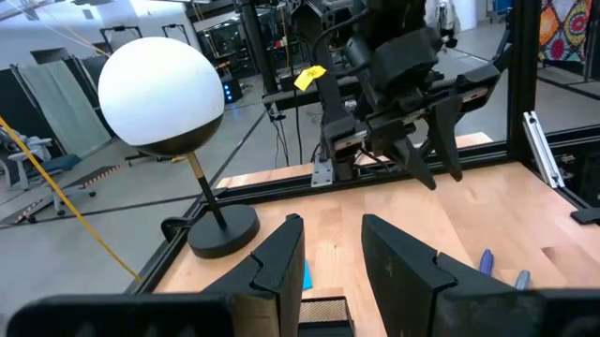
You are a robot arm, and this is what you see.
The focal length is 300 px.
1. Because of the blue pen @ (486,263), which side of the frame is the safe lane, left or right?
Left
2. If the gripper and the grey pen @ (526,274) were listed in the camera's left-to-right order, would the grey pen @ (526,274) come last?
Yes
